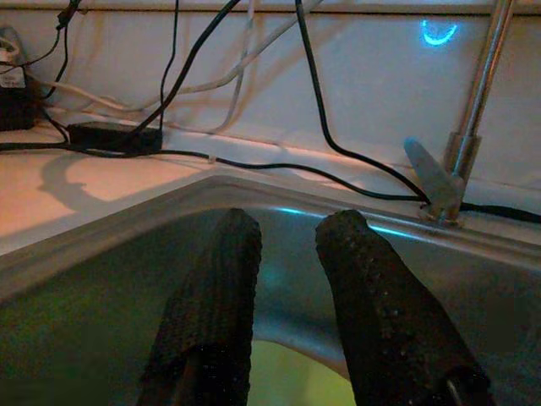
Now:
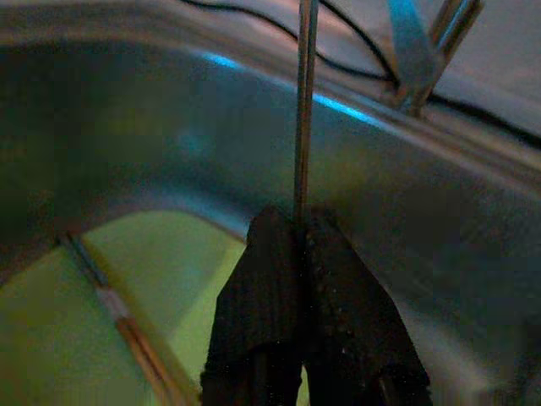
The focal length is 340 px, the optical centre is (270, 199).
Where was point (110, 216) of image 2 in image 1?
hidden
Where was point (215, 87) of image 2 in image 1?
[281, 231]
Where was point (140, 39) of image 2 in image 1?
[222, 206]
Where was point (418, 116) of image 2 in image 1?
[455, 227]
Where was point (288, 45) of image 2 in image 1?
[331, 186]
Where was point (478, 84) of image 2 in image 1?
[500, 189]
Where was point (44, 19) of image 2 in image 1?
[158, 207]
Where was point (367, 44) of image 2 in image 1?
[395, 176]
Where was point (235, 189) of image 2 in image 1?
[307, 313]
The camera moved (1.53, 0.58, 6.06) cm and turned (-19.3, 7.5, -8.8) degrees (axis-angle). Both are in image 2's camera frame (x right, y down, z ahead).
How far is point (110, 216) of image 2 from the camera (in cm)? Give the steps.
In image 1: hidden, so can't triangulate
Estimated depth ≈ 30.9 cm
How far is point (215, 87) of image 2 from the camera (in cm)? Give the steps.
In image 1: (281, 231)
Lens distortion: small
Corrected for the turn = (281, 231) rotated by (19.3, -7.5, 8.8) degrees = (240, 113)
Disparity in y = 113 − 87 = 26 px
Pixels from centre = 113 − 199 = -86 px
Depth = (focal length × move down − pixels from centre × move ahead) / disparity = (340 × 0.58 − (-86) × 6.06) / 26 = (197.2 − (-521.16)) / 26 = 718.36 / 26 = 27.6 cm
